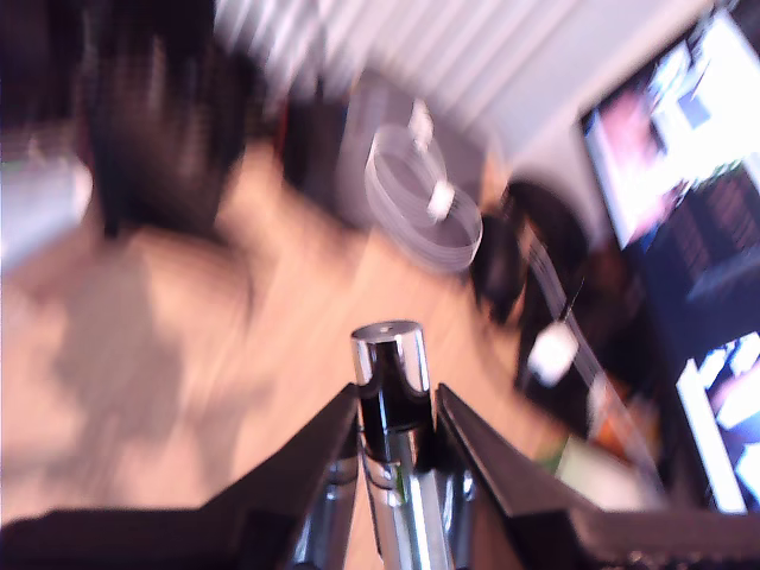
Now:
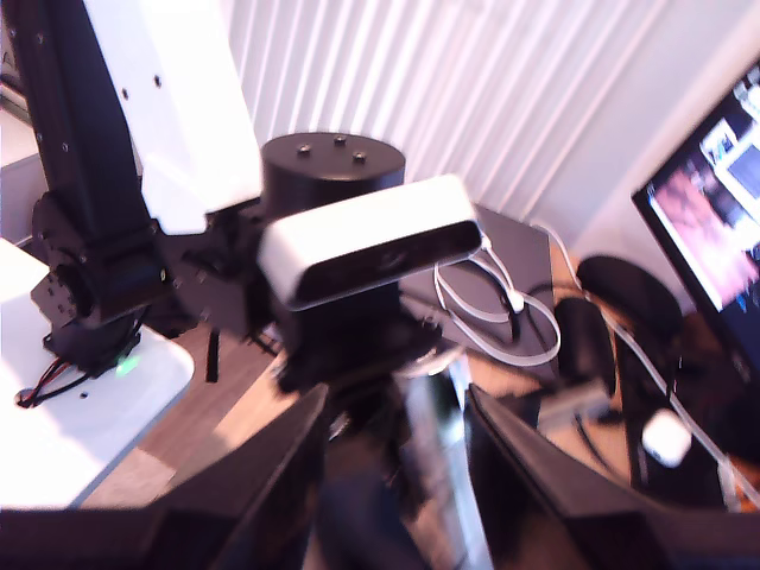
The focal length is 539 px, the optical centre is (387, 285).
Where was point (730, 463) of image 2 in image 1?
[606, 377]
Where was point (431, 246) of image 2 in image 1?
moved
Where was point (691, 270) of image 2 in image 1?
[613, 201]
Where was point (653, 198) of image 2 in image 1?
[597, 123]
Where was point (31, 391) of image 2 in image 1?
out of view
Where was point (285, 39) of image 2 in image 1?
out of view
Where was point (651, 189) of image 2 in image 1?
[596, 114]
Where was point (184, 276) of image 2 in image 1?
moved
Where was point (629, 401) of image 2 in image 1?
[530, 311]
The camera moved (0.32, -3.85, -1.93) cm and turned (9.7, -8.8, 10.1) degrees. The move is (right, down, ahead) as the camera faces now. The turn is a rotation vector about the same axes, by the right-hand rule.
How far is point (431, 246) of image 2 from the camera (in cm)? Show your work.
Same point in image 1: it moved, so can't triangulate
Depth ≈ 17.6 cm
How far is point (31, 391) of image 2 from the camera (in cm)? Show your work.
Same point in image 1: out of view, so can't triangulate
Depth ≈ 47.7 cm
